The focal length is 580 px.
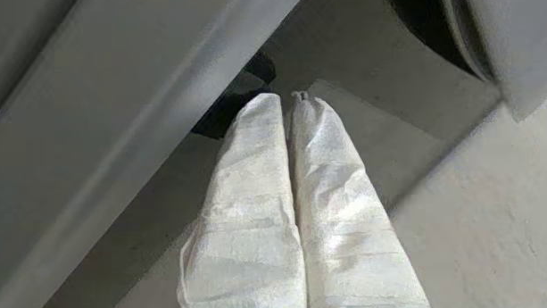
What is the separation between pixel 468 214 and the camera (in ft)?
1.029

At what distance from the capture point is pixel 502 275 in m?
0.307

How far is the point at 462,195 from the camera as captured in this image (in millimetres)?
316

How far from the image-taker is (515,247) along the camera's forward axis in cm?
30.4

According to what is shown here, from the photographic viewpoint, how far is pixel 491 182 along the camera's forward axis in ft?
1.015

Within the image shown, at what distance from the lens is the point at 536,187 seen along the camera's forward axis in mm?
300

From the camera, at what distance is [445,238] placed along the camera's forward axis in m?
0.319

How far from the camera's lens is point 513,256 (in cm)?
30.4

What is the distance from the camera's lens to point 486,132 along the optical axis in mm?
315
